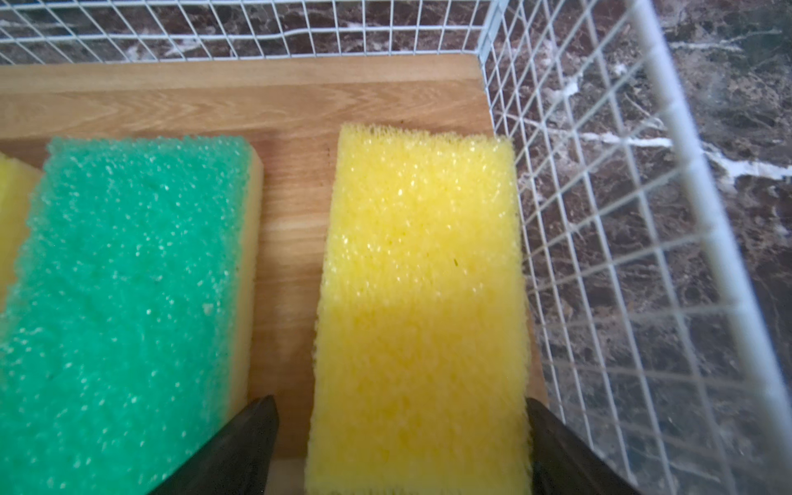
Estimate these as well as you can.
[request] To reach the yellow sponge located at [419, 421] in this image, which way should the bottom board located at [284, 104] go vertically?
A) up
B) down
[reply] B) down
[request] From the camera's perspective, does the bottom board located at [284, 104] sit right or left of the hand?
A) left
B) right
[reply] A) left
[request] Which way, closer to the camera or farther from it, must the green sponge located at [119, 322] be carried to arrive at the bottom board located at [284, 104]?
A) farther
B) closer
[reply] A) farther
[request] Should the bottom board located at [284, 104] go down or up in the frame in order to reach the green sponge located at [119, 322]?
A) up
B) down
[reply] B) down
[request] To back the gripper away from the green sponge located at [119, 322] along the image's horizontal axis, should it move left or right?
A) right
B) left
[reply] A) right
